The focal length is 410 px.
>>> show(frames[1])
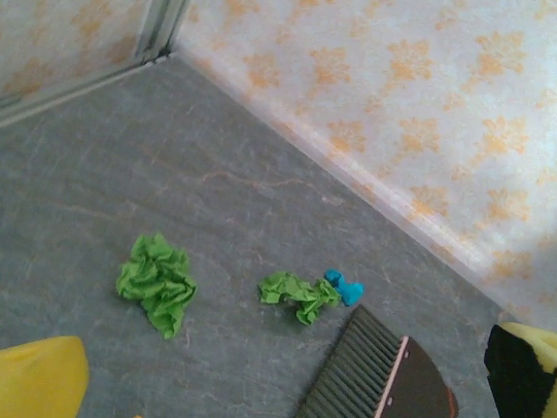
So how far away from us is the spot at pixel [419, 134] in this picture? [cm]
roughly 50.4 cm

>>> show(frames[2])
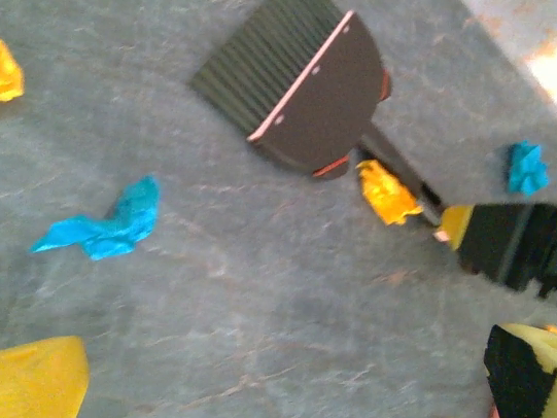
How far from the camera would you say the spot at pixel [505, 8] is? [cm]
roughly 48.6 cm

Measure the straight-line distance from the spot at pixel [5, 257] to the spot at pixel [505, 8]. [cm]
roughly 57.1 cm

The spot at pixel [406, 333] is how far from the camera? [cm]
roughly 33.0 cm

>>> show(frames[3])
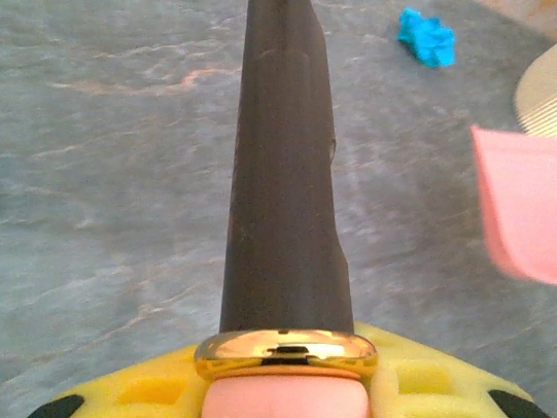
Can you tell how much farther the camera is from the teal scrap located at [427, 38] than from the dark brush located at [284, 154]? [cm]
roughly 36.6 cm

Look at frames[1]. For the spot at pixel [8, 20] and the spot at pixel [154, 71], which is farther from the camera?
the spot at pixel [154, 71]

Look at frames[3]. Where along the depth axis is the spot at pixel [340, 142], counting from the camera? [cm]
roughly 36.8 cm

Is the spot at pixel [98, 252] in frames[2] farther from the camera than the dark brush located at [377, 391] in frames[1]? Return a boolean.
false

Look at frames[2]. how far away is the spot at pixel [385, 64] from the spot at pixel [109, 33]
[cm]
roughly 23.9 cm

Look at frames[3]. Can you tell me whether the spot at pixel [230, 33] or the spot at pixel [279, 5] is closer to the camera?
the spot at pixel [279, 5]

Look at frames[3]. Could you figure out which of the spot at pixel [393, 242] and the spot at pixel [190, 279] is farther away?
the spot at pixel [393, 242]

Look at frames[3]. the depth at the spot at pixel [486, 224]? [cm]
roughly 30.9 cm

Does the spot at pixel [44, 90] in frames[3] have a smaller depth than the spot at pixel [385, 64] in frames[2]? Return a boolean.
true

